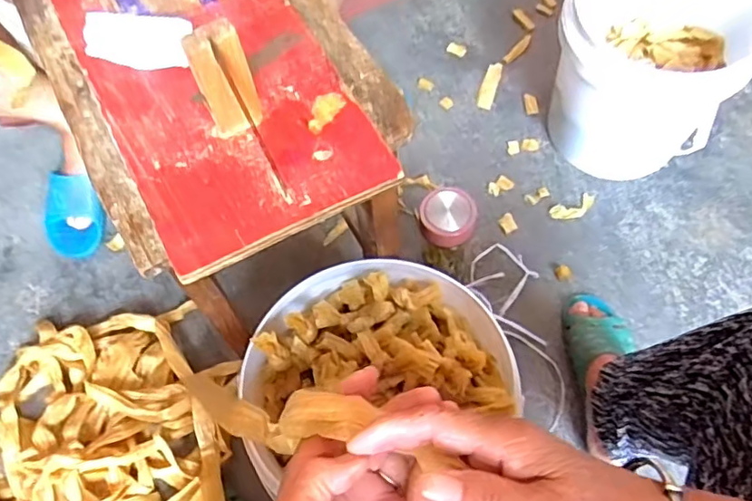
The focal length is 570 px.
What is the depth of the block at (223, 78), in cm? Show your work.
Endpoints: (203, 25), (244, 133)
Physical size ≈ 7.7 cm
Size in the image = √((244 - 203)² + (133 - 25)²) = 116 px
Distance = focal length × physical size / size in the image = 570 × 7.7 / 116 = 37.8 cm
